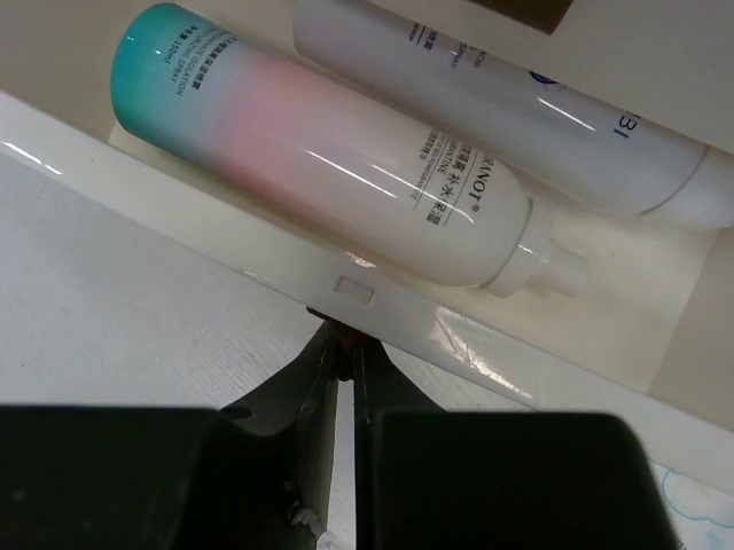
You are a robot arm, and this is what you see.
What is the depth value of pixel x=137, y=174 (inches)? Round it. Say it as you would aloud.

four inches

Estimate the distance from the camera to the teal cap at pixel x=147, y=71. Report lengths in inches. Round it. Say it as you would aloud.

six inches

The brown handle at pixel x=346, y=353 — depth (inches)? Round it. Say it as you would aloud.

four inches

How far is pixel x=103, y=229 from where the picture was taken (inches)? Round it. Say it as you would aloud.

ten inches

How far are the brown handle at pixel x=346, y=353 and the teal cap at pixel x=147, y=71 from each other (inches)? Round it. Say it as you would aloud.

four inches

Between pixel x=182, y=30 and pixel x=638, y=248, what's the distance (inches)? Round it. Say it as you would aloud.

eight inches

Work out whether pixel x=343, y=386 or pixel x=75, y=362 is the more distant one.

pixel x=75, y=362

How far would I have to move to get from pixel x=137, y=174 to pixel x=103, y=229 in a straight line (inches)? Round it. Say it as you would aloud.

seven inches

